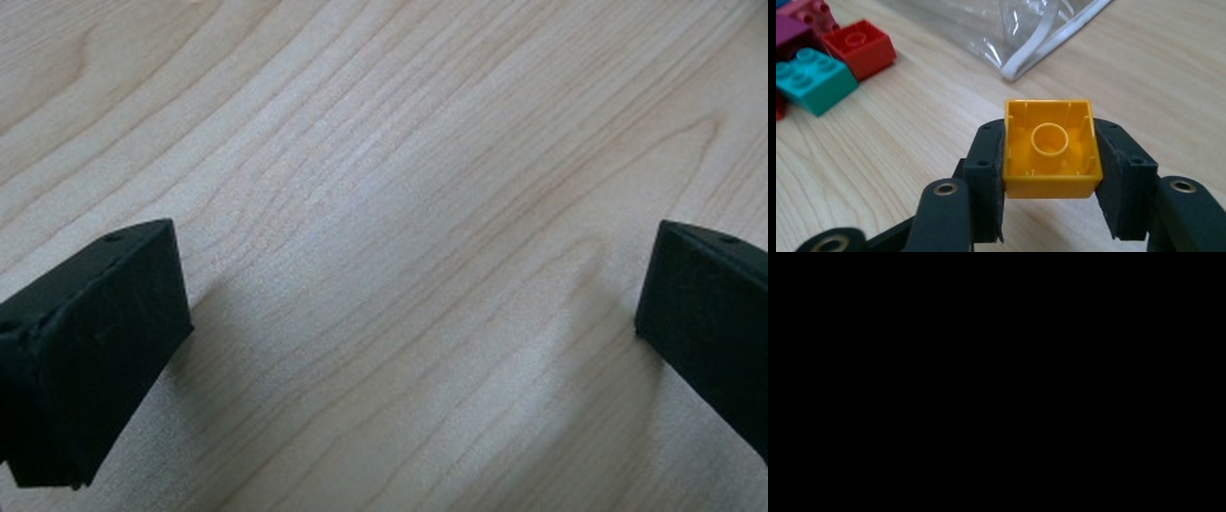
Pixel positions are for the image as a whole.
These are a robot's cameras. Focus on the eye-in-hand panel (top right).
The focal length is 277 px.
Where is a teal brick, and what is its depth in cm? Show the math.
Pixel: (812, 80)
Endpoints: (791, 59), (838, 101)
Size in the image = sqrt((838 - 791)^2 + (101 - 59)^2) = 63 px
Actual size: about 3.7 cm
Distance from the camera = focal length * actual size / size in the image = 277 * 3.7 / 63 = 16.3 cm
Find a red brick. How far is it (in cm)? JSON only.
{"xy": [859, 46], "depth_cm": 17.9}
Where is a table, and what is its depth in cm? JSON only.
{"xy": [1202, 65], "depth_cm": 20.7}
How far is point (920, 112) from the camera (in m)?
0.171
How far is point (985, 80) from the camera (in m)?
0.190
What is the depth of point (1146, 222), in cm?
7.3
